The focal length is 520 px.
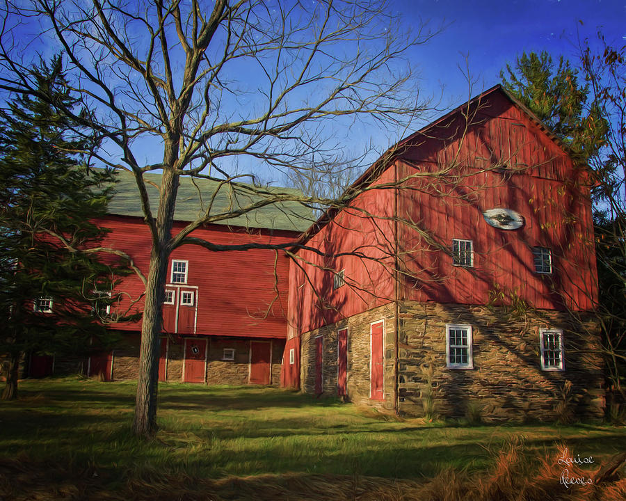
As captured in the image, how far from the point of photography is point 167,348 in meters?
25.4

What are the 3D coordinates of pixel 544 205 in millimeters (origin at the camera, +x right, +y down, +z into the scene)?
(7031, -1360, 15789)

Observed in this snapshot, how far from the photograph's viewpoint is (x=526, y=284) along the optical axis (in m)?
15.0

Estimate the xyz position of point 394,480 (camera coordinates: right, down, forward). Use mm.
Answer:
(1080, 3063, 6941)

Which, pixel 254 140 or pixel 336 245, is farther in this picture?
pixel 336 245

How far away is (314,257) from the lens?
2333 cm

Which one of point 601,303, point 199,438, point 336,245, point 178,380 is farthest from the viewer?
point 178,380

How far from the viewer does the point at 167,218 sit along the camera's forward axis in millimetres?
10883

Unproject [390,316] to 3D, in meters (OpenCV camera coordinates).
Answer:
(2.12, 1.80, 14.23)

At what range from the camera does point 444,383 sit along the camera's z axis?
1386 centimetres

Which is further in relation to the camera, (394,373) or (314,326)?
(314,326)

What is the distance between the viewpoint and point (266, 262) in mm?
26797

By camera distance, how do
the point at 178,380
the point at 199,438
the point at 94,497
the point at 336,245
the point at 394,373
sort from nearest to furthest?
1. the point at 94,497
2. the point at 199,438
3. the point at 394,373
4. the point at 336,245
5. the point at 178,380

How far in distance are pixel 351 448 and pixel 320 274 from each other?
43.0ft

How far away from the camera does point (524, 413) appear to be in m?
14.2

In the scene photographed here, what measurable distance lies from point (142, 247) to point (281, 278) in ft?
23.5

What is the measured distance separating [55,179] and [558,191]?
12.4 metres

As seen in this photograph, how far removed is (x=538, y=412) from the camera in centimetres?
1430

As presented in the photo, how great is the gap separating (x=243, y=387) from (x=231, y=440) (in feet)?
50.4

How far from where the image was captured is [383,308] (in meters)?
14.9

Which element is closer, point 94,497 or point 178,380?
point 94,497

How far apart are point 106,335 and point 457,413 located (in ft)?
34.5

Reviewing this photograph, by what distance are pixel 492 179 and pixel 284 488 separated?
468 inches
